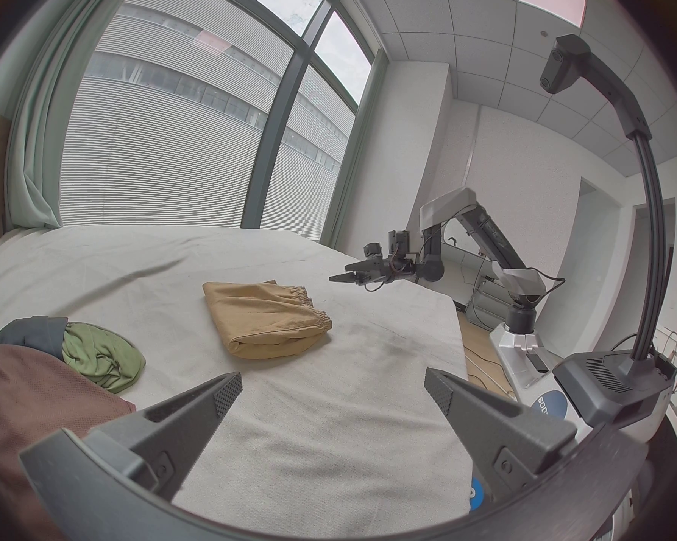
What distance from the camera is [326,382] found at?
30.4 cm

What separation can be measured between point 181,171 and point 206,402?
4.477ft

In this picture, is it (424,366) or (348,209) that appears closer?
(424,366)

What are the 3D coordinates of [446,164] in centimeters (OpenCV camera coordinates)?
(150.1, -145.8, 232.4)

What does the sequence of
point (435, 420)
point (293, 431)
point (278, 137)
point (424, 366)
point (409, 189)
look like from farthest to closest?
point (409, 189), point (278, 137), point (424, 366), point (435, 420), point (293, 431)

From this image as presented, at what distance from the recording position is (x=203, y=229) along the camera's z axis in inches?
38.52

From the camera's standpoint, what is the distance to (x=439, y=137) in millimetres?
1999

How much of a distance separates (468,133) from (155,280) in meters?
3.460

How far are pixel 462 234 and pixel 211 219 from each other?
109.40 inches

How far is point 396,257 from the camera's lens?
17.37 inches

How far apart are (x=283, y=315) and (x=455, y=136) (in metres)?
3.205

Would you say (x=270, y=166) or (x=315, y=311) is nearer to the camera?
(x=315, y=311)

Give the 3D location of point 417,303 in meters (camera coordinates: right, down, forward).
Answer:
(0.352, 0.146, 0.836)

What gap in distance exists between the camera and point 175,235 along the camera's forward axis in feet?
2.387

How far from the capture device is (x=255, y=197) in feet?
4.575

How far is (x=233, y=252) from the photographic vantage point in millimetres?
750

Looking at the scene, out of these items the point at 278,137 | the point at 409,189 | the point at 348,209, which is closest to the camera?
the point at 278,137

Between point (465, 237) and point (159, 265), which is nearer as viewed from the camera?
point (159, 265)

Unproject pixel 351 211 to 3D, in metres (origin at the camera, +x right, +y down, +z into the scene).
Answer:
(0.155, -0.695, 2.254)

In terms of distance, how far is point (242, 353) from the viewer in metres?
0.272

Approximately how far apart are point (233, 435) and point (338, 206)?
2.201m

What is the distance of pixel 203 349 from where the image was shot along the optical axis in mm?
267

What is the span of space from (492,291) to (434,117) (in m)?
2.113
